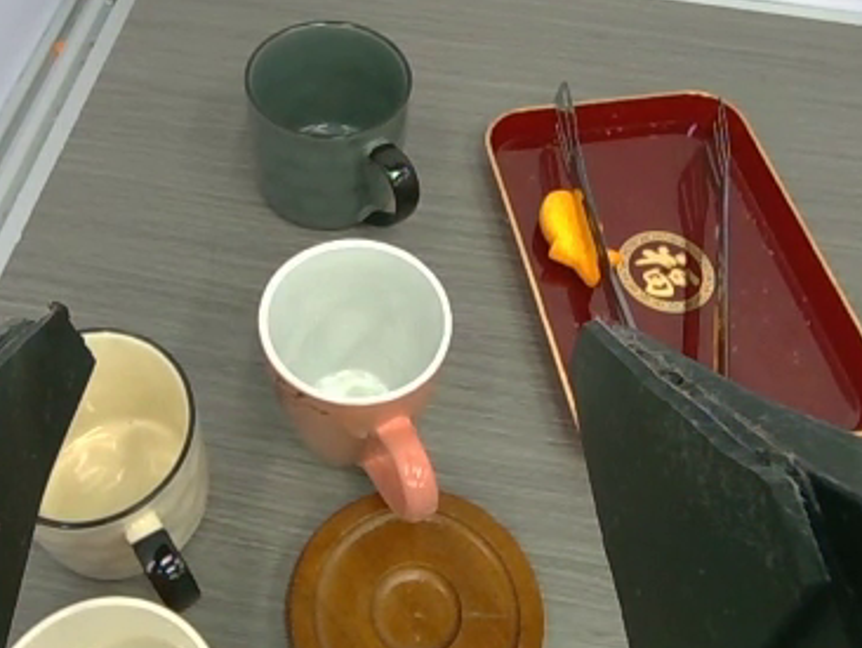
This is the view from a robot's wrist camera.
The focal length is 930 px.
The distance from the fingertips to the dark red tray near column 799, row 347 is 17 in.
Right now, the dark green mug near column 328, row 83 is 16 in from the gripper tips.
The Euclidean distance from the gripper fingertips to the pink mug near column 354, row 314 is 12 in.
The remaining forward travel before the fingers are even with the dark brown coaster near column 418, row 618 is 2 in.
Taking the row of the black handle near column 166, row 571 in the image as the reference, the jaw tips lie above it.
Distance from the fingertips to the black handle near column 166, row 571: 9 in.
